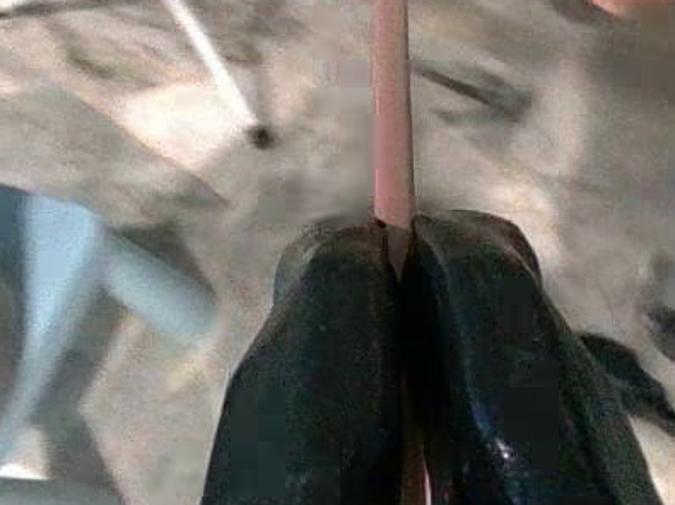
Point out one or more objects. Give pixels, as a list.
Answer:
- pink hanger (387, 7)

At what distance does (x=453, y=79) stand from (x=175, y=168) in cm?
43.6

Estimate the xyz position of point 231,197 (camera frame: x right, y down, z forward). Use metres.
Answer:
(-0.152, -0.080, 0.980)

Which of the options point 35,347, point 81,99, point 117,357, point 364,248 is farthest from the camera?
point 81,99

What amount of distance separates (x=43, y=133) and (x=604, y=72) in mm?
863

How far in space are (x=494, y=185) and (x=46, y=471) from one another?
0.675m

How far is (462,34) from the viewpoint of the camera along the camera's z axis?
3.424ft

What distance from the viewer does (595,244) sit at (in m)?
0.878

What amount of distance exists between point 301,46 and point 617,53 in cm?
48.3

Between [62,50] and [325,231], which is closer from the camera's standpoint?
[325,231]

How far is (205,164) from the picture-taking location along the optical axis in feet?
3.310

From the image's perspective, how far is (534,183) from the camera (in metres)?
0.923

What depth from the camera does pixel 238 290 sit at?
92.3cm

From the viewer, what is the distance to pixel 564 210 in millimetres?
902

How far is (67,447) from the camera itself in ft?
2.862

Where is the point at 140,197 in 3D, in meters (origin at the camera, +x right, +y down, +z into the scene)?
(-0.287, -0.082, 1.000)

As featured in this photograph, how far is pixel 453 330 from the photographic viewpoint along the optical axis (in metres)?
0.066

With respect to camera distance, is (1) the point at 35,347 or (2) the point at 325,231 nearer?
(2) the point at 325,231
